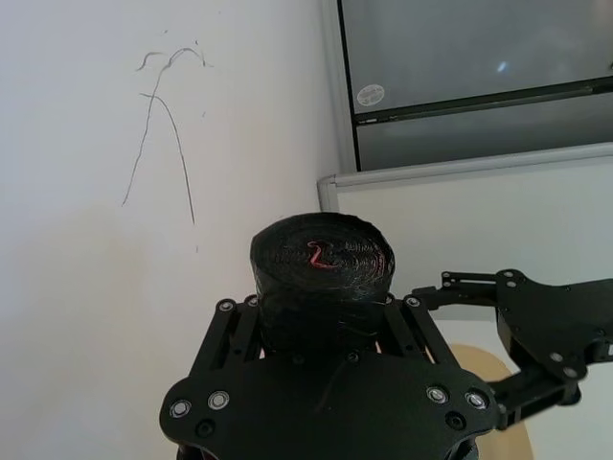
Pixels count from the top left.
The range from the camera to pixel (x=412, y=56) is 1167mm.
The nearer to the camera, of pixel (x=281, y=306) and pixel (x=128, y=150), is pixel (x=281, y=306).
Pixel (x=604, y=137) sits 1157mm from the camera.
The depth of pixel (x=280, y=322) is 125mm.
